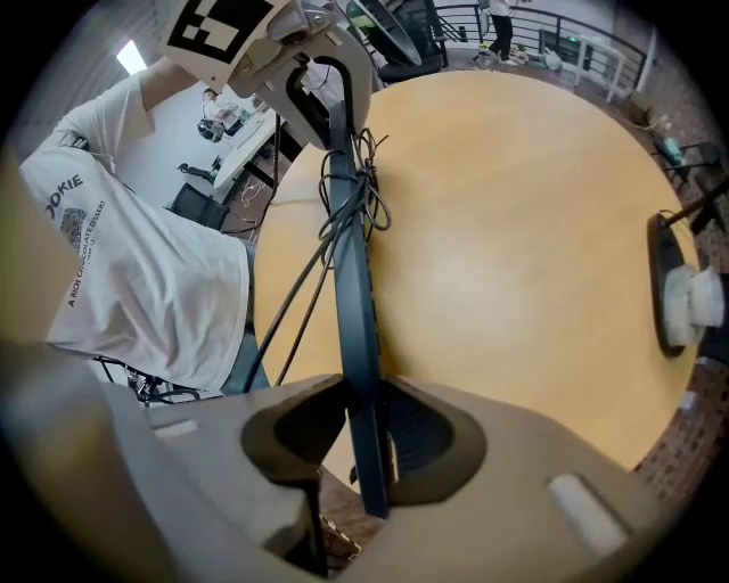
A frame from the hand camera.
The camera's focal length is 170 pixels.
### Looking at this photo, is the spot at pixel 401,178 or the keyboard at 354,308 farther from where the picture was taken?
spot at pixel 401,178

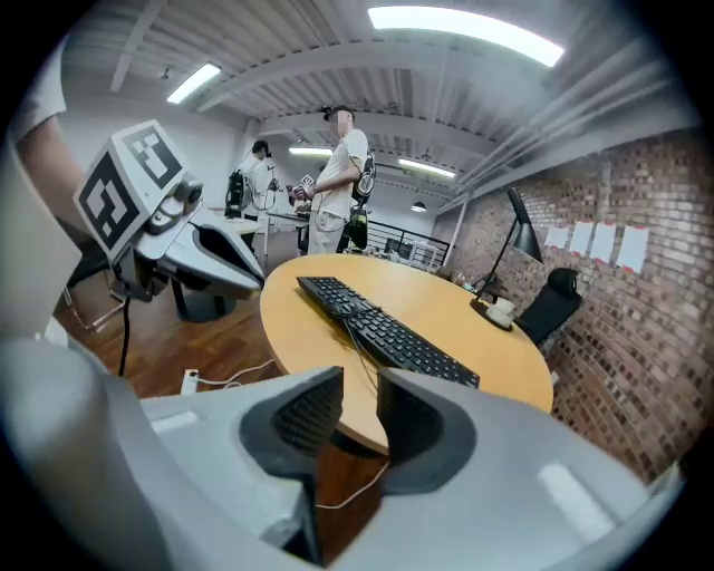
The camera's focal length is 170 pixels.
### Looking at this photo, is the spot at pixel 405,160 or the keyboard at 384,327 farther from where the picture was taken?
spot at pixel 405,160

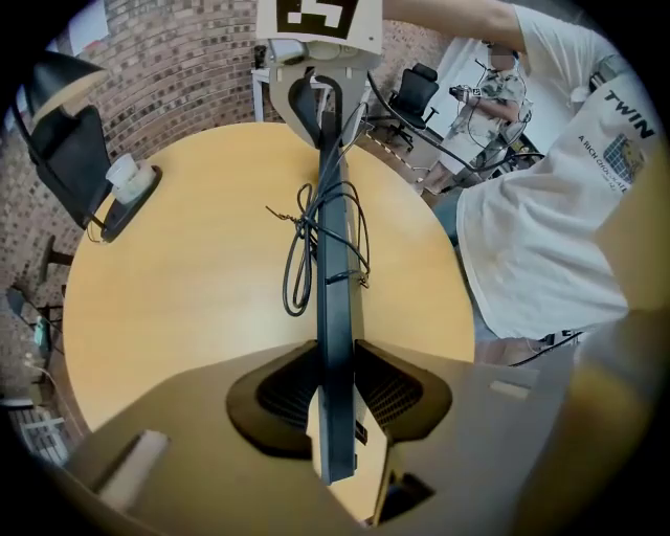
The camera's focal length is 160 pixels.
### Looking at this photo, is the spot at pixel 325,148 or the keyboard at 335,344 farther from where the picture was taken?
spot at pixel 325,148

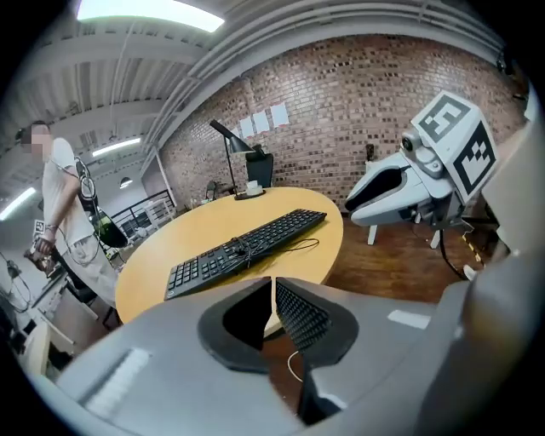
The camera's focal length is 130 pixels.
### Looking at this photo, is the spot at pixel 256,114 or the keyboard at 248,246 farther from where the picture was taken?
spot at pixel 256,114

